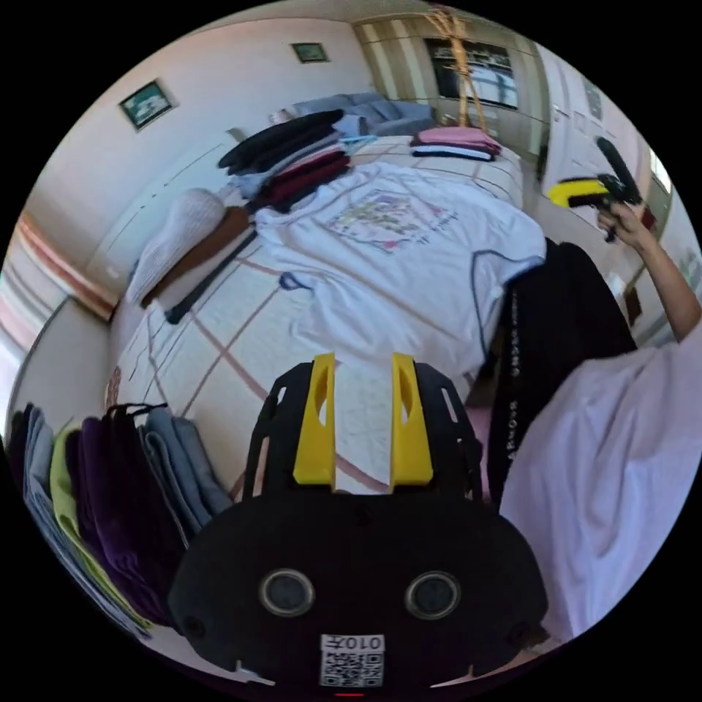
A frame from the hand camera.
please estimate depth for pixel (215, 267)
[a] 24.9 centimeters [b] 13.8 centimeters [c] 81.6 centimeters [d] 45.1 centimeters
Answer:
[d] 45.1 centimeters
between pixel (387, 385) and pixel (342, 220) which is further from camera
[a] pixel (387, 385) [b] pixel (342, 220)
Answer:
[b] pixel (342, 220)
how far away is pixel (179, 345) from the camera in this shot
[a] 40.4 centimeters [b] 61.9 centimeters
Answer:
[a] 40.4 centimeters
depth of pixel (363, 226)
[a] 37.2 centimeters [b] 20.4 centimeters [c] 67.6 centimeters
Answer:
[a] 37.2 centimeters
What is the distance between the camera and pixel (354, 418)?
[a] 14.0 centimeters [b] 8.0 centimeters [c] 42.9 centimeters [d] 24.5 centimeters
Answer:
[d] 24.5 centimeters
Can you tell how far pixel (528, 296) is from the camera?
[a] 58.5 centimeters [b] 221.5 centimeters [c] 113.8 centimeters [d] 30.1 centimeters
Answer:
[d] 30.1 centimeters
